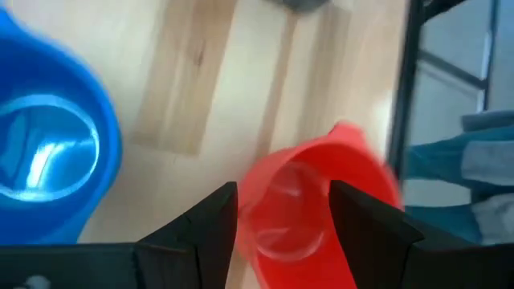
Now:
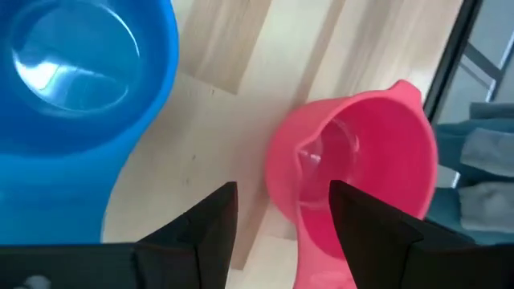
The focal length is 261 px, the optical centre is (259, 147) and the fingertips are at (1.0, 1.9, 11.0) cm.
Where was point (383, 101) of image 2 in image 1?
[327, 148]
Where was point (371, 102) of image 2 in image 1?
[318, 149]
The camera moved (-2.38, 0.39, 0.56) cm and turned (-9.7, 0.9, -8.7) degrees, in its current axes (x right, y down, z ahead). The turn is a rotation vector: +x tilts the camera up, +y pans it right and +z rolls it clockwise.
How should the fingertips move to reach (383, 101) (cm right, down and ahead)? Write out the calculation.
In image 1: (327, 148)
Lens distortion: small
Corrected for the turn = (327, 148) rotated by (9.7, -0.9, 8.7) degrees = (326, 114)
Parallax in x = 326 - 383 = -57 px
Pixels from centre = 326 - 259 = 67 px
Depth = (focal length × move right - pixels from centre × move ahead) / parallax = (261 × (-2.38) - 67 × 0.56) / (-57) = (-621.18 - 37.52) / (-57) = -658.7 / (-57) = 11.6 cm
Right of the camera = (x - centre x) × depth / focal length = (383 - 259) × 11.6 / 261 = 5.5 cm
Down from the camera = (y - centre y) × depth / focal length = (101 - 147) × 11.6 / 261 = -2.0 cm
From the fingertips = (right, down, depth) - fingertips = (5.5, -2.0, 11.6) - (1.0, 1.9, 11.0) = (4.5, -3.9, 0.6) cm
Between the fingers? no
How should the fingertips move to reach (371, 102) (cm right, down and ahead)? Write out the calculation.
In image 1: (318, 149)
Lens distortion: small
Corrected for the turn = (318, 149) rotated by (9.7, -0.9, 8.7) degrees = (317, 113)
Parallax in x = 317 - 371 = -54 px
Pixels from centre = 317 - 259 = 58 px
Depth = (focal length × move right - pixels from centre × move ahead) / parallax = (261 × (-2.38) - 58 × 0.56) / (-54) = (-621.18 - 32.48) / (-54) = -653.66 / (-54) = 12.1 cm
Right of the camera = (x - centre x) × depth / focal length = (371 - 259) × 12.1 / 261 = 5.2 cm
Down from the camera = (y - centre y) × depth / focal length = (102 - 147) × 12.1 / 261 = -2.1 cm
From the fingertips = (right, down, depth) - fingertips = (5.2, -2.1, 12.1) - (1.0, 1.9, 11.0) = (4.2, -4.0, 1.1) cm
Between the fingers? no
